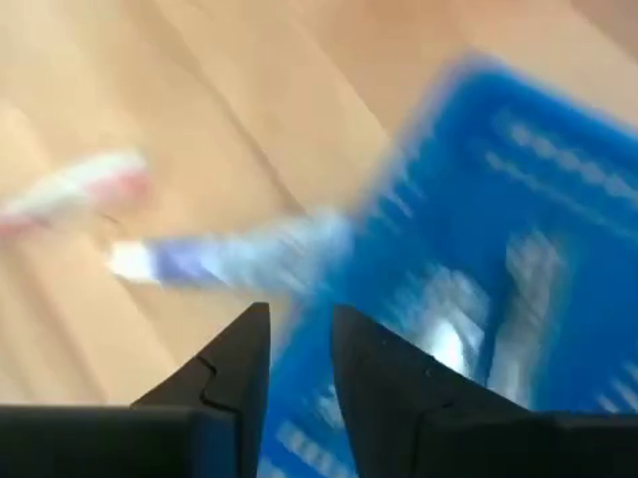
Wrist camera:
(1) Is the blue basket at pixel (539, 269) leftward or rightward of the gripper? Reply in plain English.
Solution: Right for the blue basket at pixel (539, 269).
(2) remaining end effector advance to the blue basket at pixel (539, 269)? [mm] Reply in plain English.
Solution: I'd say 47mm.
